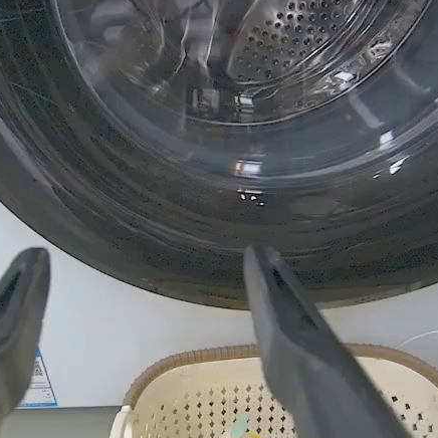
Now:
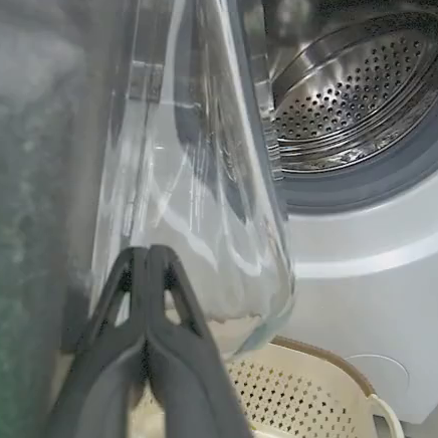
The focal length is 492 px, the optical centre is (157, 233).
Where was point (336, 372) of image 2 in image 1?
[399, 370]
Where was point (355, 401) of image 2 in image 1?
[432, 403]
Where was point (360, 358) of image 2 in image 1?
[421, 338]
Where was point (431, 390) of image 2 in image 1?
out of view
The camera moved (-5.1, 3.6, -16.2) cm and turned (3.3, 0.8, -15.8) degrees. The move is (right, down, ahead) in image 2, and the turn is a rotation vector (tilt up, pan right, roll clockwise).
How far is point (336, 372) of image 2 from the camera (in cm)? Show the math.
Match in image 1: (399, 370)
Lens distortion: small
With the camera's turn undone = (399, 370) rotated by (-3.3, -0.8, 15.8) degrees = (345, 461)
Shift in y = 461 - 372 = 89 px
Pixels from centre = 461 - 233 = 228 px
Depth = (focal length * move down - pixels from centre * move ahead) / shift = (492 * 3.6 - 228 * (-16.2)) / 89 = (1771.2 - (-3693.6)) / 89 = 5464.8 / 89 = 61.4 cm
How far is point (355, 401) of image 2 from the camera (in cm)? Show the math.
Match in image 1: (432, 403)
Lens distortion: too large to triangulate
Estimated depth: about 58.6 cm
